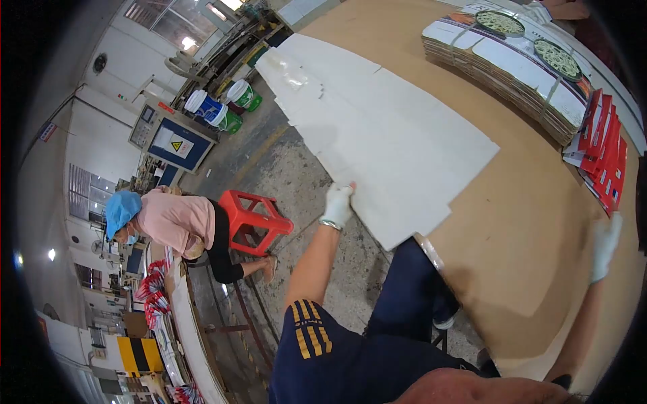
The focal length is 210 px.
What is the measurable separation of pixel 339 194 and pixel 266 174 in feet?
5.195

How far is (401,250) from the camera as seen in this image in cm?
45.7

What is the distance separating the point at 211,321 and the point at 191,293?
144.1 centimetres

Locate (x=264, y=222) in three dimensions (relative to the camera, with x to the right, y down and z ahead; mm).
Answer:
(-496, 128, 1384)

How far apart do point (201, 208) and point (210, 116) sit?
1.947m

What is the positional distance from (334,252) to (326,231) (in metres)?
0.050

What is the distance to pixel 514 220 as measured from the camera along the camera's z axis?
33.2 cm

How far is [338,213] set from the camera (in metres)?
0.480

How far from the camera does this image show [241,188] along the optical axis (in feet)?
6.722

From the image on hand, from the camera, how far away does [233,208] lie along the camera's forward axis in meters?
1.230

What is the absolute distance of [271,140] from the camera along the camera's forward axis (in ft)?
6.537

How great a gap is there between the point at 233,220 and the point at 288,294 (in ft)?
3.300

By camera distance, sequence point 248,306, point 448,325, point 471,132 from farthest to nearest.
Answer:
point 248,306
point 448,325
point 471,132

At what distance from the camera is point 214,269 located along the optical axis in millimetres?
1195

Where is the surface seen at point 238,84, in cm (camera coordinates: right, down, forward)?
(-132.3, -163.2, 226.6)

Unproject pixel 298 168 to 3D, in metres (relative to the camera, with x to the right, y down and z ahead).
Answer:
(-0.313, -0.298, 1.715)

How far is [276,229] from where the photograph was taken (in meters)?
1.487

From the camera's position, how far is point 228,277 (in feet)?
4.071

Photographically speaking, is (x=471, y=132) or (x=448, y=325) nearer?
(x=471, y=132)

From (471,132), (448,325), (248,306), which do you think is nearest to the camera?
(471,132)

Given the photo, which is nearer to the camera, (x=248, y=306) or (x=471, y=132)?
(x=471, y=132)

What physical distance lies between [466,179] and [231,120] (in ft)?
9.437

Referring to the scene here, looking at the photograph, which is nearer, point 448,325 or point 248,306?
point 448,325
